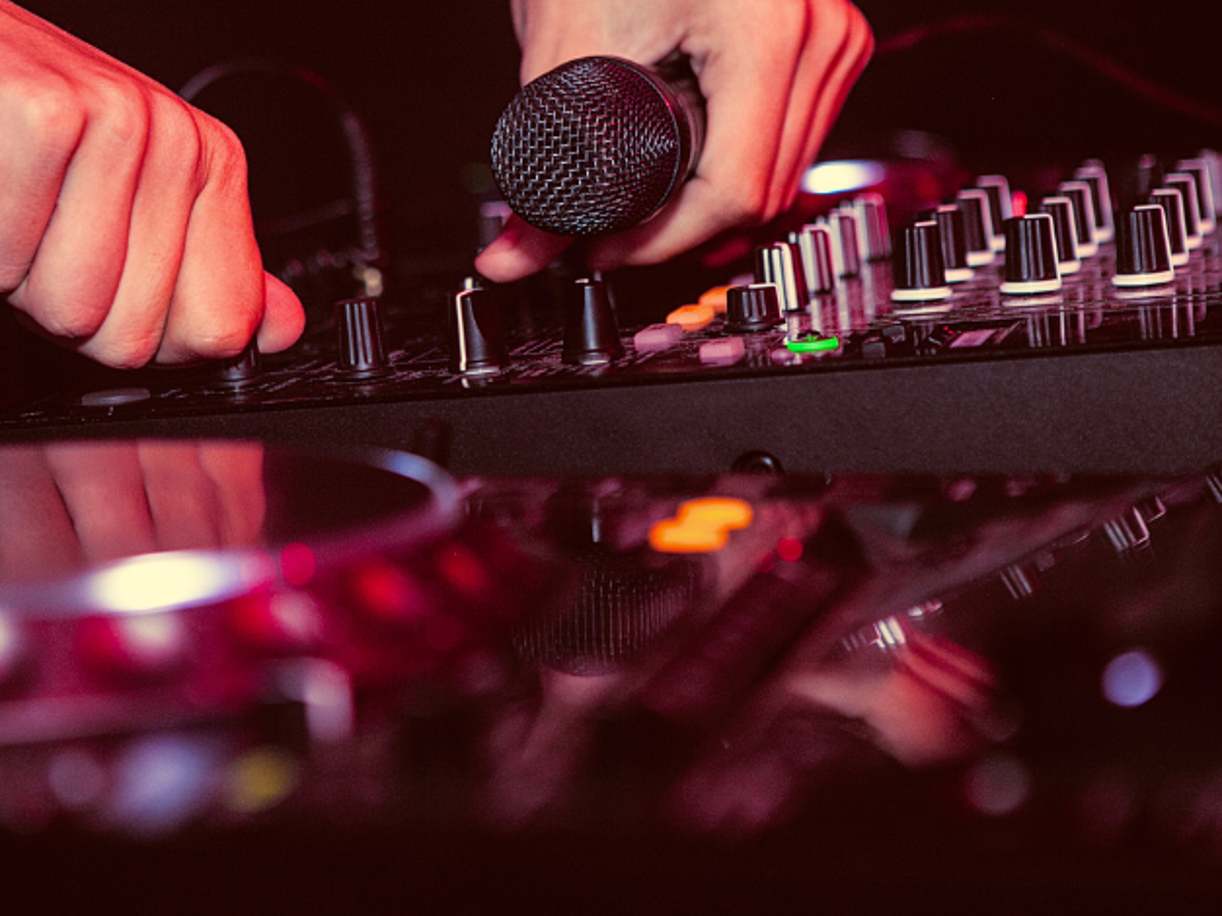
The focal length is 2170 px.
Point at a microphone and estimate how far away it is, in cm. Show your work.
Pixel: (599, 143)
Opposite edges: (497, 186), (700, 100)
Apparent span = √((700 − 497)² + (186 − 100)²) = 220 px
True span ≈ 5.3 cm
Depth = focal length × true span / apparent span = 2170 × 5.3 / 220 = 52.3 cm
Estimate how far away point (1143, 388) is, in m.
0.43
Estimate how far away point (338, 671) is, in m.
0.31
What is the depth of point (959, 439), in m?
0.44
